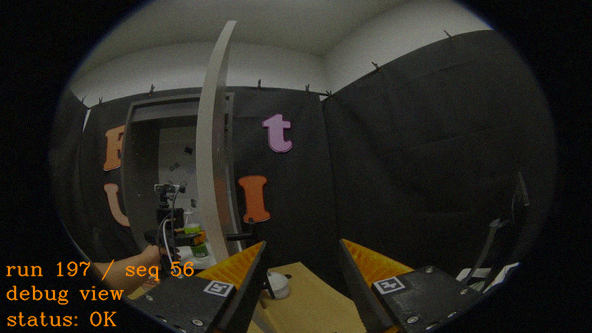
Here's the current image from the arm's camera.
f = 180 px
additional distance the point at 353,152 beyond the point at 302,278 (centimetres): 28.3
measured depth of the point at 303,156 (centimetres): 107.4
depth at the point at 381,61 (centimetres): 107.6
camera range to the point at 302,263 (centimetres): 97.3
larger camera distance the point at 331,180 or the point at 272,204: point at 331,180
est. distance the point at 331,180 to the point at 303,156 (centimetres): 26.2
